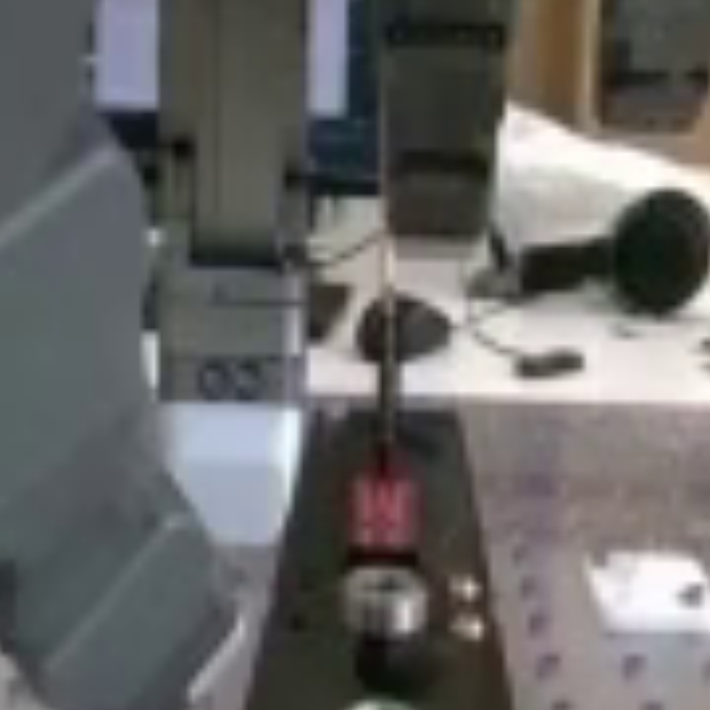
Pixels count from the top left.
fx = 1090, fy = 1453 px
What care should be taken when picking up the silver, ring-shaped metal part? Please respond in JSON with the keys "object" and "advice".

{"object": "silver ring-shaped metal part", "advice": "Grip it firmly by its outer sides and lift it straight up, avoiding contact with the neighbouring parts."}

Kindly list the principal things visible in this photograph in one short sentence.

The view includes grey gripper parts, a dark plate bearing a red part and metal pieces, a perforated metal surface, and a white desk with a dark round-ended object and cables.

Could you figure out which of the point seen at x=382, y=603 and the spot at pixel x=698, y=240 is farther away?

The spot at pixel x=698, y=240.

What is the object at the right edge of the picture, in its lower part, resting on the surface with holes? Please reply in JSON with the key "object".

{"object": "a flat white item with a small dark mark or piece on it"}

